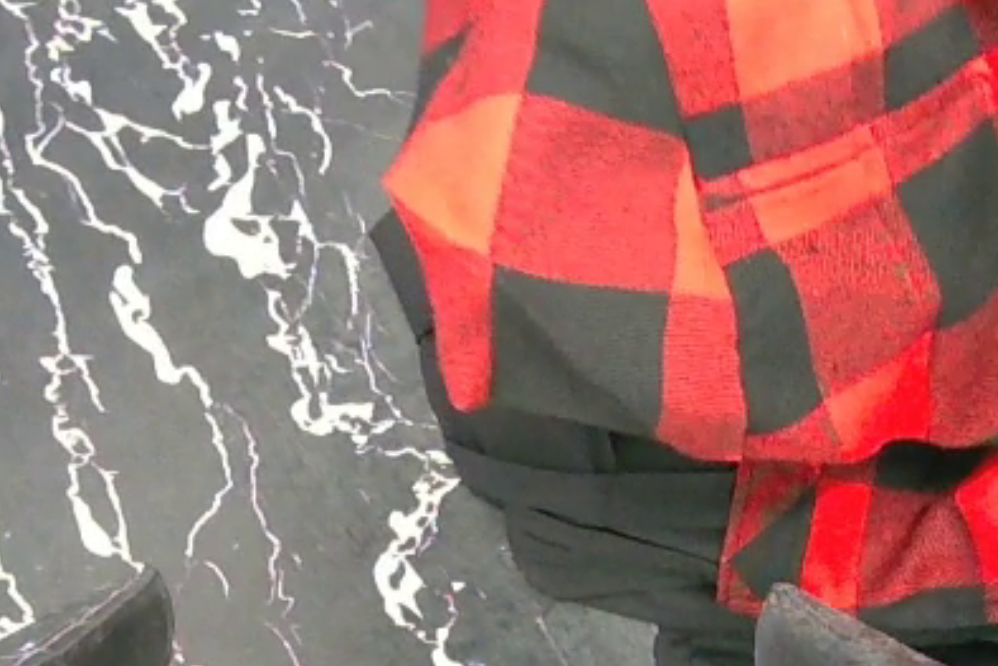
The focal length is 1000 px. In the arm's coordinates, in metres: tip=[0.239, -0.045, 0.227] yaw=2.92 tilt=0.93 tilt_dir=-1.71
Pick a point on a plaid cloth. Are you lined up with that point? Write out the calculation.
Plaid cloth: at (867, 181)
Spot straight below the gripper: (530, 559)
Error right in the picture ≈ 0.087 m
Error up in the picture ≈ 0.093 m
Picture right, in the arm's axes = (cos(yaw), sin(yaw)) = (cos(2.92), sin(2.92)) = (-0.976, 0.220)
Picture up, in the arm's axes = (-sin(yaw), cos(yaw)) = (-0.220, -0.976)
Move = error right × picture right + error up × picture up = 0.087 × (-0.976, 0.220) + 0.093 × (-0.220, -0.976) = (-0.105, -0.072) m
Goal = tip + move = (0.239, -0.045) + (-0.105, -0.072) = (0.134, -0.117) m
Length of the move = √((-0.105)² + (-0.072)²) = 0.127 m
Lined up (within 0.02 m)? 0.127 ≥ 0.02, so no
